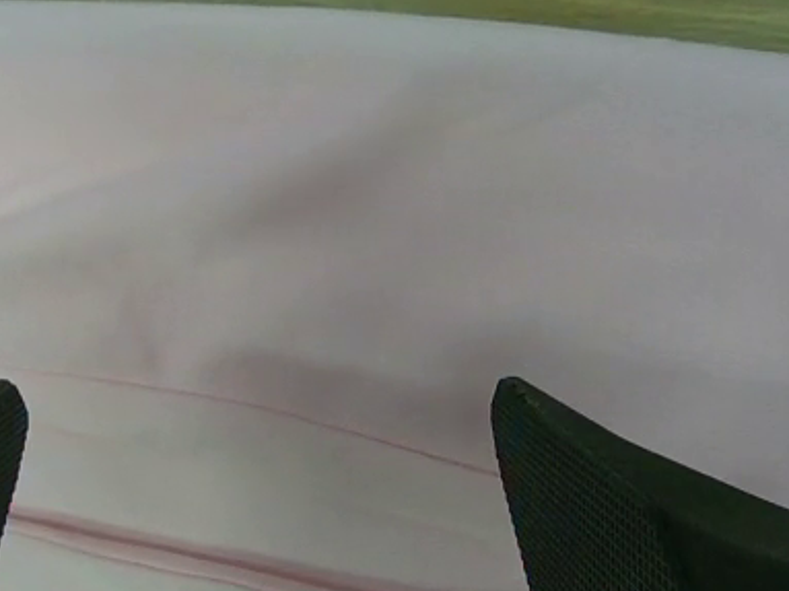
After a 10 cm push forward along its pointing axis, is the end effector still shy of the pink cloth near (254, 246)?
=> No
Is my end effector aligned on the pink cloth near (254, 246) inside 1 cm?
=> No
